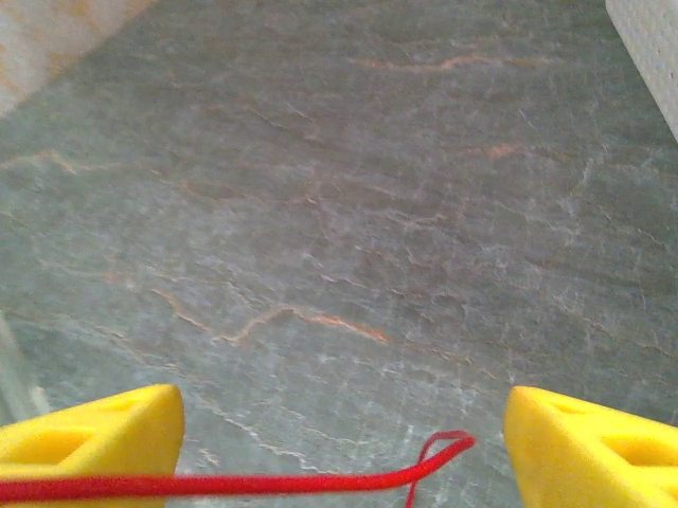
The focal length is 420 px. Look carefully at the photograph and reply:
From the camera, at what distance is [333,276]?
0.292 m

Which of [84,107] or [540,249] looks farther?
[84,107]

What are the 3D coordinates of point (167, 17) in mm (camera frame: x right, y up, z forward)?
(-233, 310, 544)

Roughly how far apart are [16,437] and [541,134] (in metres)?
0.337

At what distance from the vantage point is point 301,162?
0.354m

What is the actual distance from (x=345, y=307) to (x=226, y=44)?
366mm

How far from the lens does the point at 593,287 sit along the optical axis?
9.68 inches

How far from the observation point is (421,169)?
1.050ft

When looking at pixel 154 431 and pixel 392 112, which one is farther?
pixel 392 112

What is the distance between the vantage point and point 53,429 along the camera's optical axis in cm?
7.2

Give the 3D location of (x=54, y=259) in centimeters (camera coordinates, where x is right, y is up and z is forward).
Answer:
(-26.0, -0.8, 36.9)

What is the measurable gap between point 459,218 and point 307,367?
5.71 inches

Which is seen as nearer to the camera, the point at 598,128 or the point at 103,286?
the point at 598,128

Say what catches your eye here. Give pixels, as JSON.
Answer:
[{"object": "cable", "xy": [265, 485]}]

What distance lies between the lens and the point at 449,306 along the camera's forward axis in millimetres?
262

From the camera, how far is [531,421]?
3.21 inches

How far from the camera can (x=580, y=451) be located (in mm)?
66

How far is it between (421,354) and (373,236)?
0.092m
